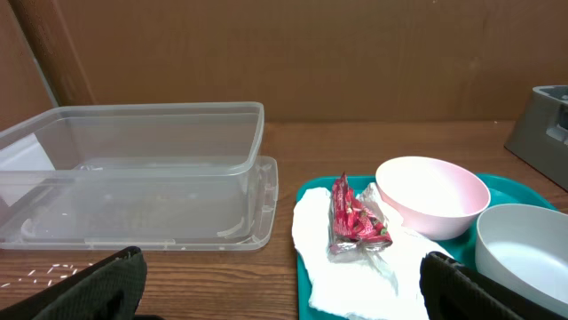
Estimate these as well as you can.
In this wrist camera shot, should the red snack wrapper seen at [358, 231] be moved to the right or to the left to line up with the gripper? left
Relative to the gripper, is the white napkin seen at [387, 298] on the right? (Y/N) Y
In the image, going from the red snack wrapper seen at [358, 231] to the white napkin seen at [387, 298], is the direction up or down? down
If the camera-carrying gripper advances 6 centimeters, do the fingertips stop short of the point even with the white napkin seen at [387, 298]? (Y/N) Y
